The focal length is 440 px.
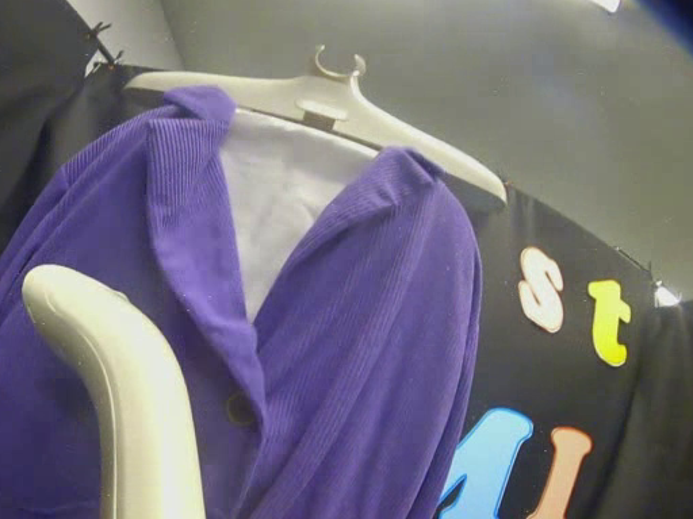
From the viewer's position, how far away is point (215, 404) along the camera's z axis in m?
0.234

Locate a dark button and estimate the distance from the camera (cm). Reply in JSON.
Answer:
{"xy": [240, 407], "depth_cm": 23.5}

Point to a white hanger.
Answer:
(345, 116)

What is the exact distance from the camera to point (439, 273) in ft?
1.112

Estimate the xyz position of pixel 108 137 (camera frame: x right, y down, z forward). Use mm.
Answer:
(-185, -130, 330)

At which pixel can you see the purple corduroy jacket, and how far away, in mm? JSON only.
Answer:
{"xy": [345, 400], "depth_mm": 263}

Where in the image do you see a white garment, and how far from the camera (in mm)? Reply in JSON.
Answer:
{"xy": [278, 198], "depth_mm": 349}

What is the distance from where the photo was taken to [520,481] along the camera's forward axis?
32.64 inches

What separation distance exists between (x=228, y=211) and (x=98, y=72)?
49.74 inches

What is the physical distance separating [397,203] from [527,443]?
0.823 metres

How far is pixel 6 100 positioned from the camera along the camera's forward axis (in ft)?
2.554

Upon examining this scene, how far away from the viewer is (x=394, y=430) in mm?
284

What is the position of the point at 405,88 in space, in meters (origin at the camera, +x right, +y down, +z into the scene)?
(0.562, -1.429, 3.043)

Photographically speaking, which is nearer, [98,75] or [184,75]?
[184,75]

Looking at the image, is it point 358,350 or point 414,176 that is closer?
point 358,350

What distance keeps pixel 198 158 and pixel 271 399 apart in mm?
198

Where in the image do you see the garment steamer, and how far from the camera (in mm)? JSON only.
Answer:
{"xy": [142, 495], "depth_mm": 91}

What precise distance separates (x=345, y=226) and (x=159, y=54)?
129.96 inches

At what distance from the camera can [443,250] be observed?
1.147 feet

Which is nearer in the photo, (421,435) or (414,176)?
(421,435)

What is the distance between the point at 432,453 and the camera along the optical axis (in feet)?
0.958

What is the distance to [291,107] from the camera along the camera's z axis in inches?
16.33
